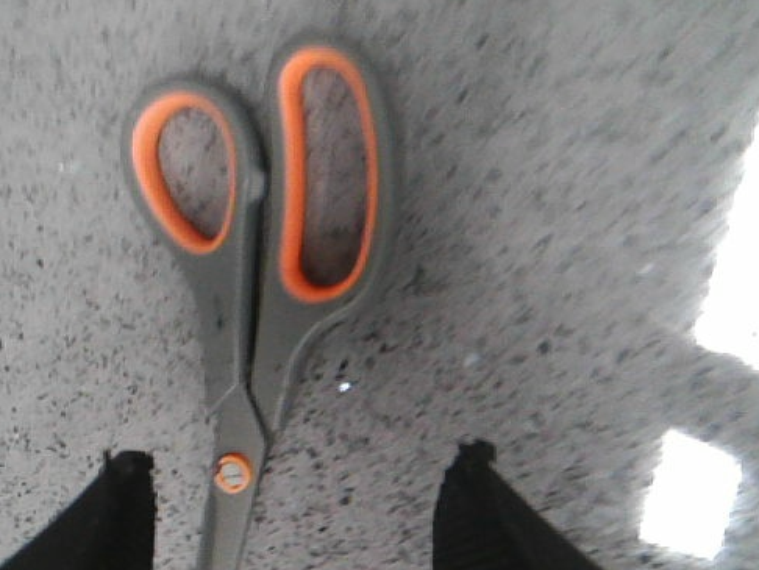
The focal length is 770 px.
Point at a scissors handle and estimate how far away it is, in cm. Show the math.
Location: (300, 306)
Edge pixels: (269, 232), (392, 240)
Size in the image = √((392 - 269)² + (240 - 232)²) = 123 px
Actual size ≈ 3.3 cm
Distance from the camera = focal length · actual size / size in the image = 770 · 3.3 / 123 = 20.7 cm
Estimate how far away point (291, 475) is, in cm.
21.8
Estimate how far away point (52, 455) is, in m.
0.24
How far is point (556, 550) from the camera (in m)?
0.09
